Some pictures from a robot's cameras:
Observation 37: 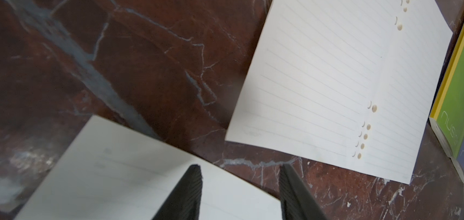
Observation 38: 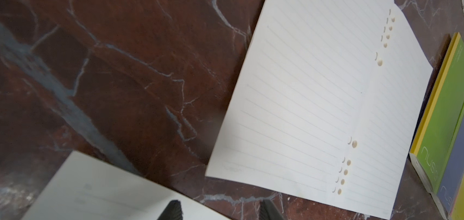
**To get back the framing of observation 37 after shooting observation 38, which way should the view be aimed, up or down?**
Down

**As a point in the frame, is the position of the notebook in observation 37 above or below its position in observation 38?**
Above

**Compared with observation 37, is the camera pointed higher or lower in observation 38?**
Higher

